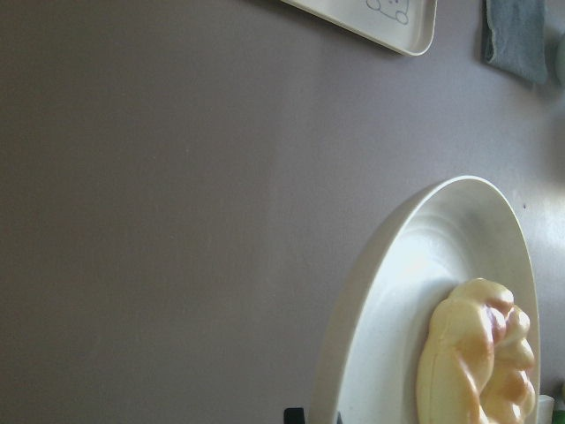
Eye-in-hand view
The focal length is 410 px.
Report the point-to-point distance between the spot at (531, 50) and the spot at (389, 339). Measure in cm.
55.8

Report the point-to-point distance between the spot at (454, 370) and the spot at (199, 282). Measure in cm.
21.6

Report the point-to-point distance between the spot at (162, 201) and the spot at (175, 103). Measure in cm.
7.7

Is the spot at (199, 282) less than 40cm out from the lens? Return a boolean.
true

please estimate depth for the spot at (162, 201)
Measure in cm.
31.8

